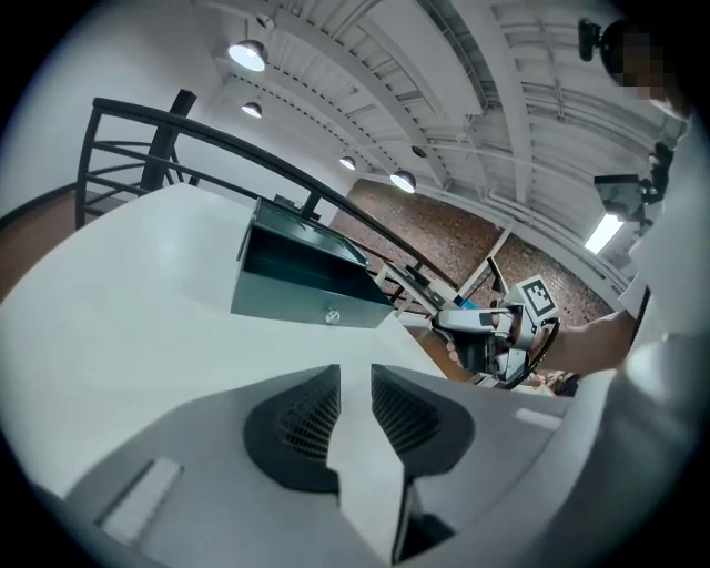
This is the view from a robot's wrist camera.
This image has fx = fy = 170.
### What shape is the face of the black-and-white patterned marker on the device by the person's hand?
Square

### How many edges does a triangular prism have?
Nine

### Depth to the small round lock at pixel (332, 317), please. I need it in centimeters.
Approx. 20.6 cm.

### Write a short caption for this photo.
Gripper facing an item on a white table

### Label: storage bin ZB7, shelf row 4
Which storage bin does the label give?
ZB7

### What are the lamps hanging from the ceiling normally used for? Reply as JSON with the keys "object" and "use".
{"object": "ceiling lamp", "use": "lighting a room"}

